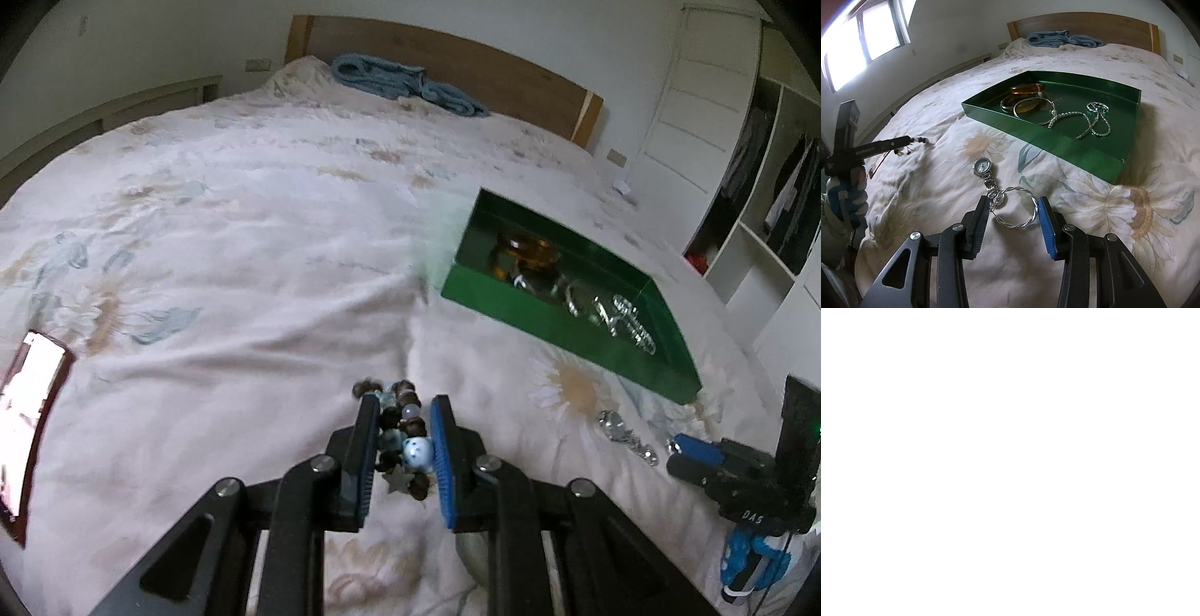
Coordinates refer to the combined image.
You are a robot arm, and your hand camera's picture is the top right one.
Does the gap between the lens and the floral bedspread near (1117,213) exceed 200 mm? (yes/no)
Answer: No.
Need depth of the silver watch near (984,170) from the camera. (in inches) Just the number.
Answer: 6.6
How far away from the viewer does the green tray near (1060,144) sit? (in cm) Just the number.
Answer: 14.1
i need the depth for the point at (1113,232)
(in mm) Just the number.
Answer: 84
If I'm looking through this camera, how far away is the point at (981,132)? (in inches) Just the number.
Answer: 9.0
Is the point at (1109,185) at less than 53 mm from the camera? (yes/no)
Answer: No.
